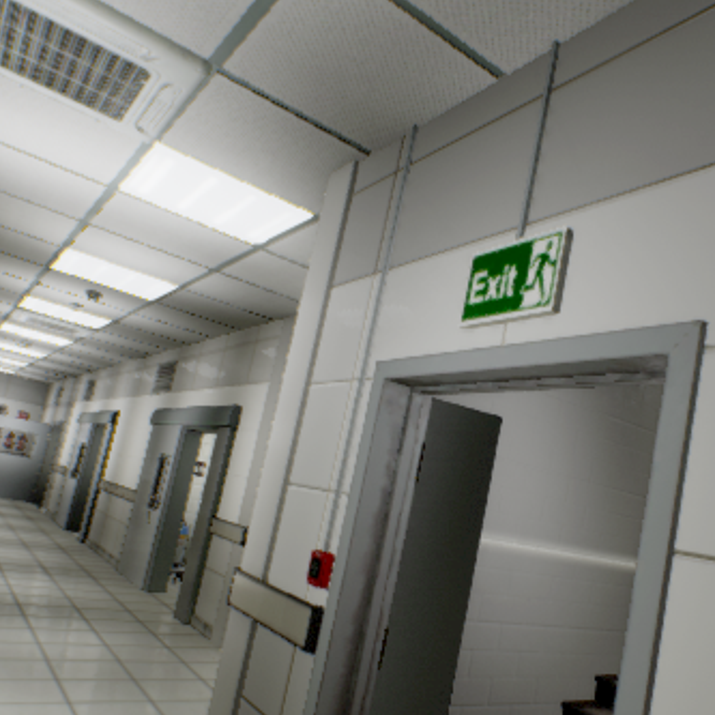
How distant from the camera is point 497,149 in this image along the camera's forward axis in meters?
2.63

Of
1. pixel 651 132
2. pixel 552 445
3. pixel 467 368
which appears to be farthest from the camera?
pixel 552 445

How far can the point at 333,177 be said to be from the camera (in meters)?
3.91

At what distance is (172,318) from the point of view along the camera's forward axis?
8771 millimetres

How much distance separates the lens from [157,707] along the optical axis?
4.68 meters

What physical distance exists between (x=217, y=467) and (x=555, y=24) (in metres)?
6.25

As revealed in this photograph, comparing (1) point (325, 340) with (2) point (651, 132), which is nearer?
(2) point (651, 132)

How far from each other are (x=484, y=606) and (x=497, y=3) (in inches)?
124

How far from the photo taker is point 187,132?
12.9 ft

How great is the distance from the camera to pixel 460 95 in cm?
293

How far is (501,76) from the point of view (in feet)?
9.04

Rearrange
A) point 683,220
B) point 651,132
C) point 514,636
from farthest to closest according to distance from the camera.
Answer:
point 514,636
point 651,132
point 683,220

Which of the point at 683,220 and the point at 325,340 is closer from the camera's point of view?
the point at 683,220

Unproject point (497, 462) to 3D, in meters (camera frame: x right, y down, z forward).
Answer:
(0.87, 0.66, 4.11)

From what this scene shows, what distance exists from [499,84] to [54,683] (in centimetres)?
472

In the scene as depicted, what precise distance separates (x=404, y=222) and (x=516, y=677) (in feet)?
9.48

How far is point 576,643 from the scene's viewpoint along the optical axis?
14.2 ft

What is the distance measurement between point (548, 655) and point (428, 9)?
146 inches

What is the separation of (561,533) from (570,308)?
2.76 meters

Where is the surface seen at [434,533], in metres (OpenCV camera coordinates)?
(0.34, 0.76, 2.88)

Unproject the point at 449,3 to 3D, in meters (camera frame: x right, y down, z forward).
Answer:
(0.34, -1.18, 2.46)

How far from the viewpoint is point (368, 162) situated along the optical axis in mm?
3640

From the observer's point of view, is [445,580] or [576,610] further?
[576,610]
